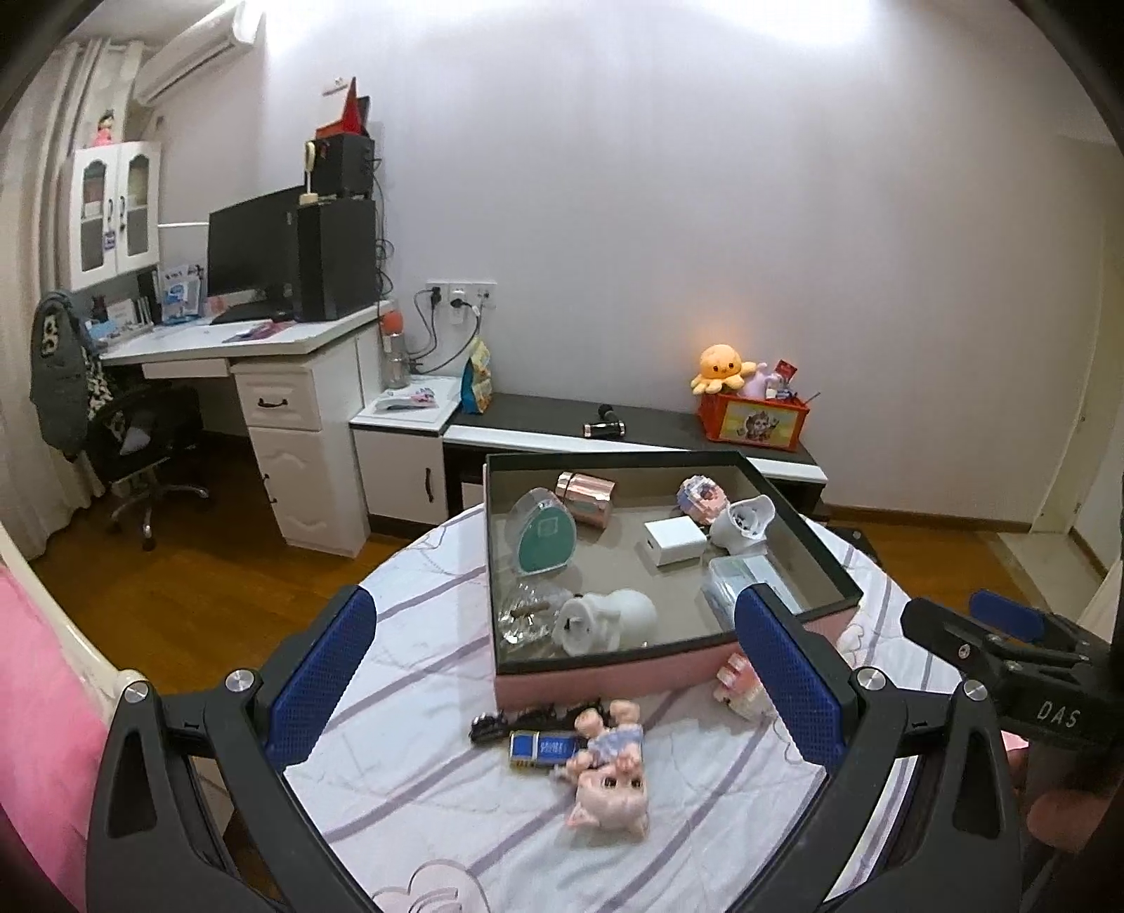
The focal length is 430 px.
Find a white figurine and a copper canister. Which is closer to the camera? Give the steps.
White figurine: at (622, 619), depth ≈ 26.6 cm
Copper canister: at (587, 496), depth ≈ 39.7 cm
Comparison: 26.6 < 39.7
Closer: white figurine
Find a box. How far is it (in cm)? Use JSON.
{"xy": [759, 423], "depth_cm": 124.4}
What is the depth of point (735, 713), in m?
0.244
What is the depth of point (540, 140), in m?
1.080
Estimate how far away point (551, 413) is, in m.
1.382
